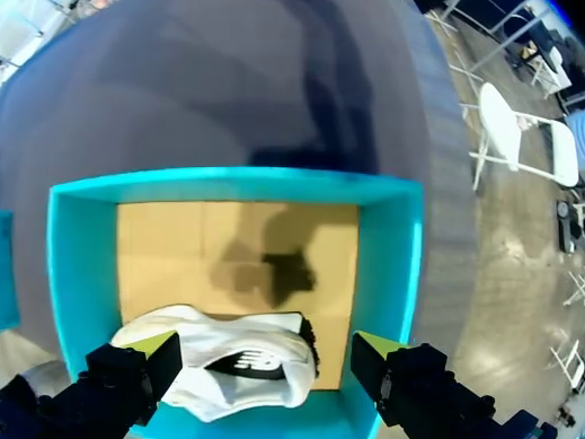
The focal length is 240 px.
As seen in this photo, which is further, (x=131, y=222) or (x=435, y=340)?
(x=435, y=340)

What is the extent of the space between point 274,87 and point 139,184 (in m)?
0.248

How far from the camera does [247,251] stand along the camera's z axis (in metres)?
0.303

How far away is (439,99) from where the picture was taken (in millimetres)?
349

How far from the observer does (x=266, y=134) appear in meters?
0.318

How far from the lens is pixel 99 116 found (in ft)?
0.987

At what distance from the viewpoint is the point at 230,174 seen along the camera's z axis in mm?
174

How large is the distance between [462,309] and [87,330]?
1.953 ft

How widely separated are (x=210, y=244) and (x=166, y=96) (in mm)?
255

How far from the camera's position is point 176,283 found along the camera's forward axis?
292 millimetres

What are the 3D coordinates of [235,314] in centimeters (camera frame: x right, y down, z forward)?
(-7.6, 12.7, 29.6)

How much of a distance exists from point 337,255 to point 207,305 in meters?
0.188

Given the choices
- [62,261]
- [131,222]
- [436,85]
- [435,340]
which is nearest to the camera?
[62,261]

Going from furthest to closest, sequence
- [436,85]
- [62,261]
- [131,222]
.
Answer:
1. [436,85]
2. [131,222]
3. [62,261]

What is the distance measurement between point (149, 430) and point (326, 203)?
374 mm

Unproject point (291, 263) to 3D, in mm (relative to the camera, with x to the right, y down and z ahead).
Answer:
(-1, 57, 306)

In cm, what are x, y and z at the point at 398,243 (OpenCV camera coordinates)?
(10.0, 2.0, 20.9)

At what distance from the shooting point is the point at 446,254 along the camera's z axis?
0.332m

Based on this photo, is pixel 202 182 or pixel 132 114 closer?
pixel 202 182

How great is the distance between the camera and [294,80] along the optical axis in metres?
0.327

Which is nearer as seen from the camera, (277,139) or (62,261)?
(62,261)

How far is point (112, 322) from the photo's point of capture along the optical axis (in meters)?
0.257

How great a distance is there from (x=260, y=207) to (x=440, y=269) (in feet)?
0.978
